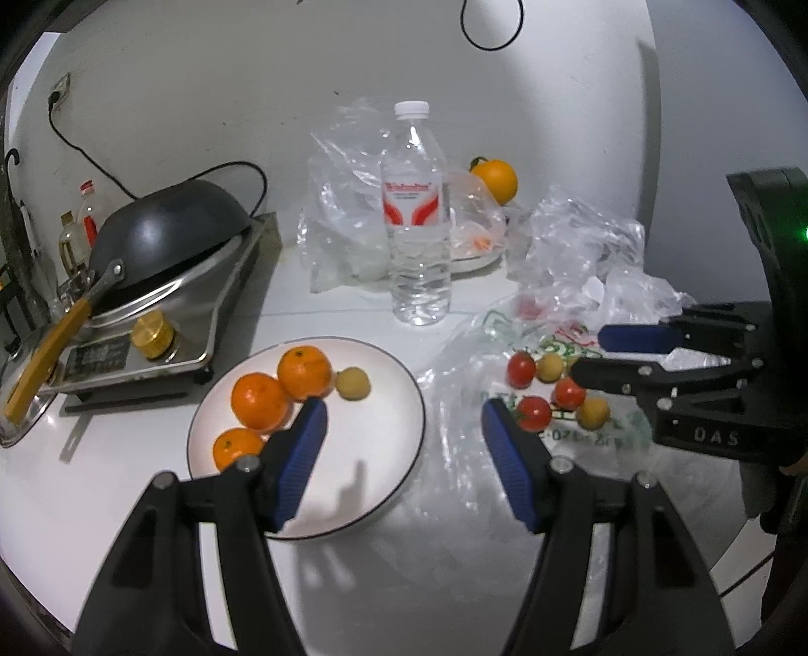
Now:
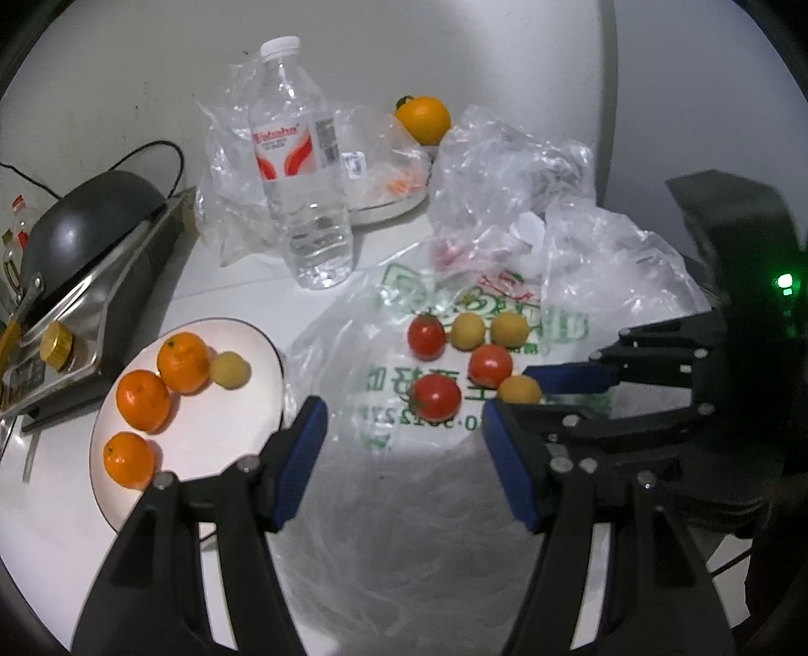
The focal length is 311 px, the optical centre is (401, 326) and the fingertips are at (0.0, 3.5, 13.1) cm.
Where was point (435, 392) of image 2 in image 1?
[535, 409]
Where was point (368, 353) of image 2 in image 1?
[474, 380]
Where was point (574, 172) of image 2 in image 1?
[631, 246]
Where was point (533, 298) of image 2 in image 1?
[595, 345]
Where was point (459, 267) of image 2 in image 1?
[546, 317]
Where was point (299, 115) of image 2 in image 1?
[432, 175]
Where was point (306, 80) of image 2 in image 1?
[434, 145]
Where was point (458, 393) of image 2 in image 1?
[550, 412]
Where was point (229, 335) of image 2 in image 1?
[354, 354]
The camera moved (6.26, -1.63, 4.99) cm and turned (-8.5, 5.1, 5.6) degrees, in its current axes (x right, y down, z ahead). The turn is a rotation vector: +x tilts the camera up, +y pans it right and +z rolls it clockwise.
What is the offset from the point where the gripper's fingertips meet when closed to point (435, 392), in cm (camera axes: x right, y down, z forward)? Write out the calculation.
Match in image 1: (535, 409)
Lens distortion: too large to triangulate
Depth by eye ~ 16.3 cm
Right of the camera = (x - centre x) * depth / focal length = (435 - 401) * 16.3 / 311 = 1.8 cm
Down from the camera = (y - centre y) * depth / focal length = (392 - 326) * 16.3 / 311 = 3.5 cm
Offset = (right, down, depth) - fingertips = (1.8, 3.5, 16.3) - (0.0, 3.5, 13.1) = (1.8, 0.0, 3.2) cm
Between the fingers? no
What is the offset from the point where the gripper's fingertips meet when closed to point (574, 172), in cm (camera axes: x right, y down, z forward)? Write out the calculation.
Match in image 1: (631, 246)
Lens distortion: too large to triangulate
Depth by eye ~ 20.1 cm
Right of the camera ~ 14.1 cm
Down from the camera ~ -12.5 cm
Offset = (right, down, depth) - fingertips = (14.1, -12.5, 20.1) - (0.0, 3.5, 13.1) = (14.1, -16.0, 7.0) cm
Between the fingers? no
